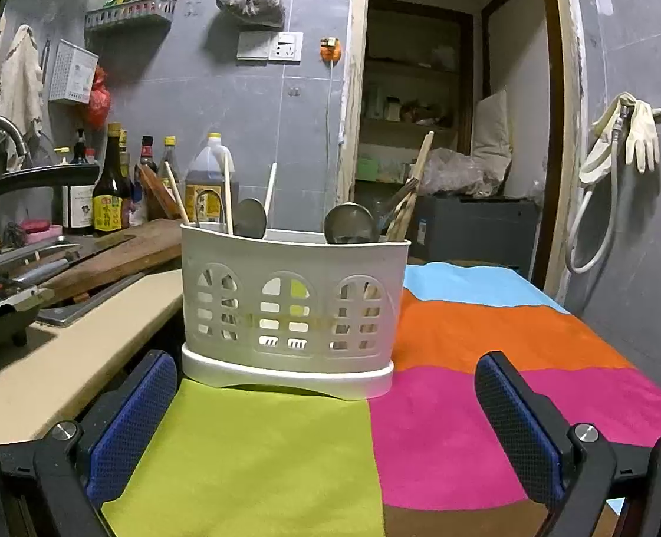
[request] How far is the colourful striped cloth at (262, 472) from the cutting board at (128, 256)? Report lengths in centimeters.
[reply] About 43.8 centimeters, straight-line.
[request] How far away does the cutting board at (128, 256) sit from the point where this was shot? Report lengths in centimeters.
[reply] Roughly 50.3 centimeters.
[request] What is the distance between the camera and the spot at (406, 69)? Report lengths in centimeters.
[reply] Maybe 201.1 centimeters.
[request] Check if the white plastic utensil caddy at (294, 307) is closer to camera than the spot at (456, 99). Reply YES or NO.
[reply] YES.
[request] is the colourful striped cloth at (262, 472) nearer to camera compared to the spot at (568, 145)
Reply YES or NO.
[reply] YES.
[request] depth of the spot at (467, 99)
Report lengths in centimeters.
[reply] Maybe 195.8 centimeters.
